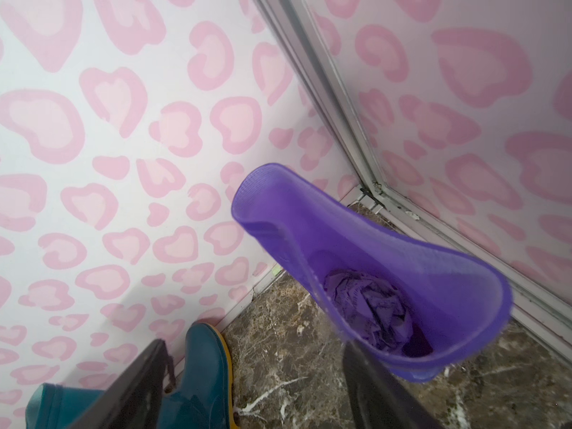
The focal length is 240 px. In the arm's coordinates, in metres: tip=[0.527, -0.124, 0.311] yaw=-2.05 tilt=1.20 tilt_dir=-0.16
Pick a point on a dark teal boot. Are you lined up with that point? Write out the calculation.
Dark teal boot: at (196, 407)
Going straight down, the gripper lands at: (414, 385)
Offset right in the picture ≈ -0.282 m
Offset up in the picture ≈ -0.023 m
Picture right, in the arm's axes = (cos(yaw), sin(yaw)) = (cos(-2.05), sin(-2.05)) = (-0.461, -0.887)
Picture up, in the arm's axes = (-sin(yaw), cos(yaw)) = (0.887, -0.461)
Move = offset right · picture right + offset up · picture up = -0.282 · (-0.461, -0.887) + (-0.023) · (0.887, -0.461) = (0.110, 0.261) m
Target = tip + move = (0.527, -0.124) + (0.110, 0.261) = (0.637, 0.137) m
Distance to move = √(0.110² + 0.261²) = 0.283 m
Lined up (within 0.02 m)? 0.283 ≥ 0.02, so no
